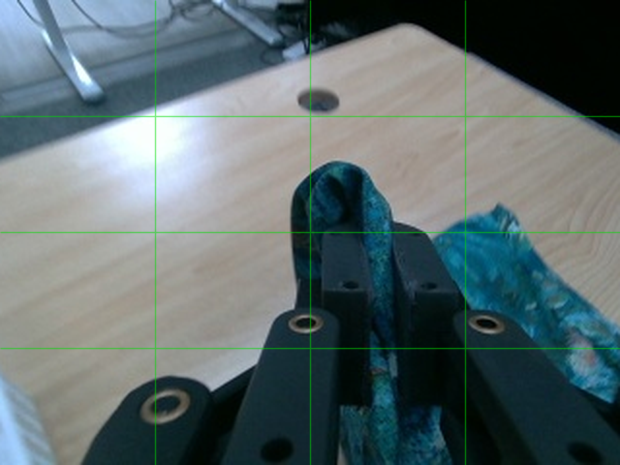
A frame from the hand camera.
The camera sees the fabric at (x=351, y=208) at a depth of 11.0 cm.
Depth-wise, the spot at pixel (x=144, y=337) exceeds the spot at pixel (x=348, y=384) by 21.9 cm.
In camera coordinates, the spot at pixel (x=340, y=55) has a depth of 56.1 cm.
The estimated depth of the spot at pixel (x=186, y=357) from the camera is 29.2 cm.
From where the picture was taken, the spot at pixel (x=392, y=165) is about 42.6 cm away.
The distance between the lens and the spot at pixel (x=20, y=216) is 36.4 cm.
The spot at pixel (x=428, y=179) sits 41.6 cm from the camera.
